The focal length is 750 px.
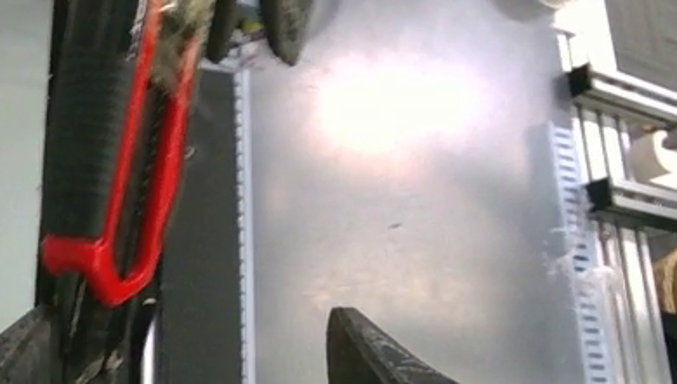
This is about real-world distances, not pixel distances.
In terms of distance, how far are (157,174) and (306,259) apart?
0.402m

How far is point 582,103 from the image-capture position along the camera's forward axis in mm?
818

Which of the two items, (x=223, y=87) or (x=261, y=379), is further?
(x=223, y=87)

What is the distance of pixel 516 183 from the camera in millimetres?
719

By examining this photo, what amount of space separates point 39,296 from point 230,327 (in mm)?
127

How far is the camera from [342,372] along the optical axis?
0.427 ft

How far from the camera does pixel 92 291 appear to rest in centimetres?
13.1

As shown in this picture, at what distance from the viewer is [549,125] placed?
2.547ft

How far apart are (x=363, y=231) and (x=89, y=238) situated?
0.465 m

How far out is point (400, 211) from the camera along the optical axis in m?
0.619

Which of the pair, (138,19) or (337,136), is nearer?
(138,19)

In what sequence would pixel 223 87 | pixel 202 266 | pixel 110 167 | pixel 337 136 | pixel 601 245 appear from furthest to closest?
pixel 601 245, pixel 337 136, pixel 223 87, pixel 202 266, pixel 110 167

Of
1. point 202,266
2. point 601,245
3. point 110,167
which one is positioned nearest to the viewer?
point 110,167

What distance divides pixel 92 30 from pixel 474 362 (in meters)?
0.529

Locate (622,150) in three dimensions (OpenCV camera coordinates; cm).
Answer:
(28.8, -4.1, 83.9)

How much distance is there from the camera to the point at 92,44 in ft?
0.448

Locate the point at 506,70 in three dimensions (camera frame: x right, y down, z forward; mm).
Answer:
(156, -116, 764)

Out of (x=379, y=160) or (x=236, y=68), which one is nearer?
(x=236, y=68)

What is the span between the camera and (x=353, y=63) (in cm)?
63.9

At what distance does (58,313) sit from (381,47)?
1.846ft

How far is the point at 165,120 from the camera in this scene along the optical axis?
148mm

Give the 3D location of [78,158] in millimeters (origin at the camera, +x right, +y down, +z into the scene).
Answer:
(-47, -6, 131)

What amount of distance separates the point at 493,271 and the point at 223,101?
0.917 feet
